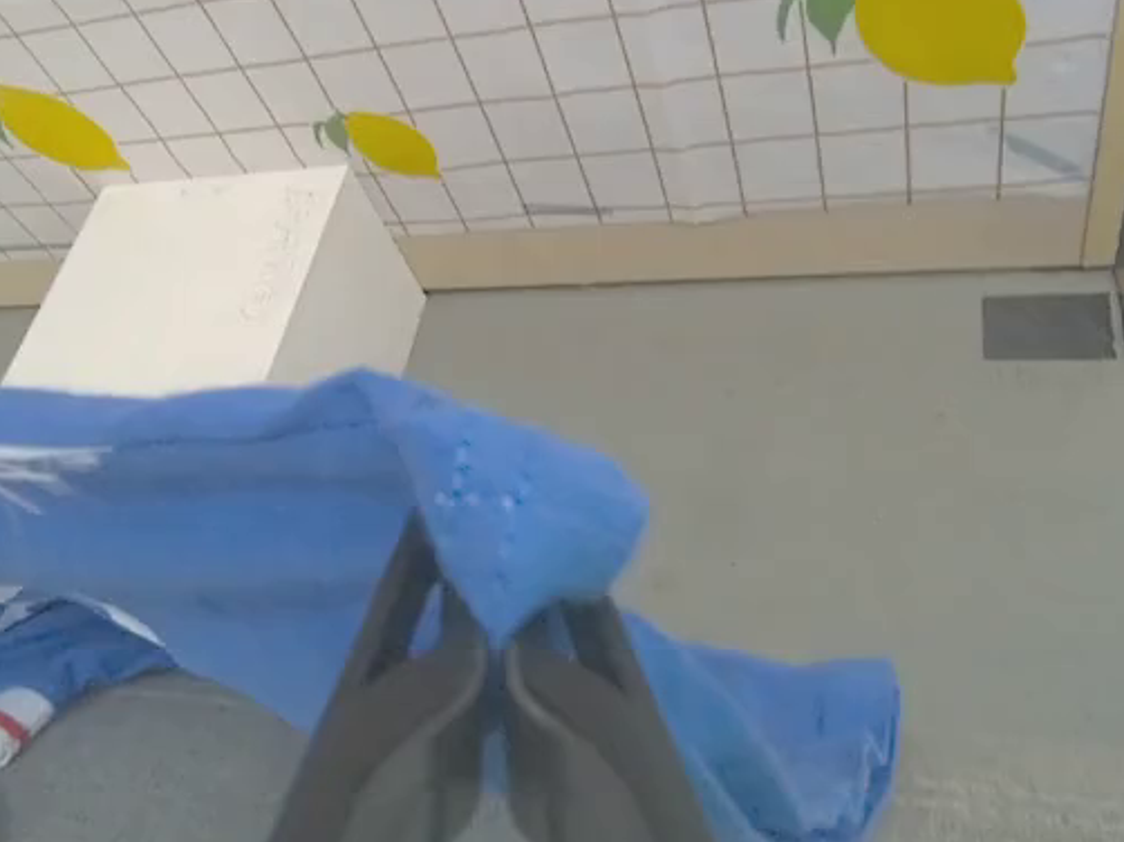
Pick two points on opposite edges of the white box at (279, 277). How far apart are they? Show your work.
True size ≈ 26.7 cm
Edge pixels: (45, 299), (408, 265)
Size in pixels = √((408 - 45)² + (299 - 265)²) = 365 px
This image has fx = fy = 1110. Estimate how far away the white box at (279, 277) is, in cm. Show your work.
Distance from the camera = focal length · true size / size in pixels = 1110 · 26.7 / 365 = 81.2 cm
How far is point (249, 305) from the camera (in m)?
0.720
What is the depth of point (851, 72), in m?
0.604
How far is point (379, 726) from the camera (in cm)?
7.7
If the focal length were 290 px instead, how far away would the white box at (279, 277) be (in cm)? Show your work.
Distance from the camera = focal length · true size / size in pixels = 290 · 26.7 / 365 = 21.2 cm
